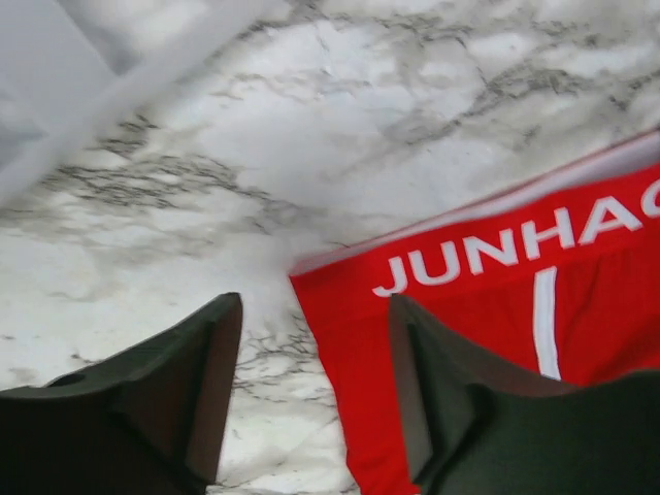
The z-distance from the camera to the spot at (8, 370) is 21.3cm.
Measured from the camera, the farther of the spot at (565, 183) and the spot at (505, 325) is the spot at (505, 325).
The depth at the spot at (185, 479) is 9.0cm.
